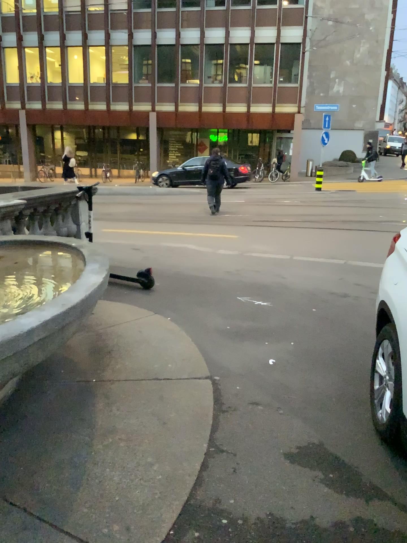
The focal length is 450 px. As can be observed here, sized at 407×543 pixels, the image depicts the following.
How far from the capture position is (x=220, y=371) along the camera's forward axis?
3.30 metres

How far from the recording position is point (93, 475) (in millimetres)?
2199

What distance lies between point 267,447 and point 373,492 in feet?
1.84

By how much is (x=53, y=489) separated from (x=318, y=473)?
4.22 ft

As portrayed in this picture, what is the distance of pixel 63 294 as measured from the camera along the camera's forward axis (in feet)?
7.84

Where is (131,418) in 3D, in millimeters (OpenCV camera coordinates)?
(-423, 904, 2682)

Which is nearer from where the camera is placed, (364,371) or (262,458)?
(262,458)

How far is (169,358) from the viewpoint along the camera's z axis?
3477 millimetres

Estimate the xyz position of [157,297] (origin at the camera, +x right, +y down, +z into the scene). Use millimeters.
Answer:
(-493, 338, 4867)

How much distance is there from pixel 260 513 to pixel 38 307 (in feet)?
4.63

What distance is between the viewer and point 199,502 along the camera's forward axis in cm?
206

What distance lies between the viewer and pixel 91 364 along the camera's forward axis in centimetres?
330

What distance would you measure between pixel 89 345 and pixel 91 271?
97cm

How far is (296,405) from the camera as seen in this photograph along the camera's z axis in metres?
2.88

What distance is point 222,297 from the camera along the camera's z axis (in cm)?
489

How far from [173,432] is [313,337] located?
1.76m

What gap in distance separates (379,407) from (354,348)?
3.54 ft

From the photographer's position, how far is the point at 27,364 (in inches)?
86.7

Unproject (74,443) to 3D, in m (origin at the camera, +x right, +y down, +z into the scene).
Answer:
(-0.69, 0.96, 2.43)
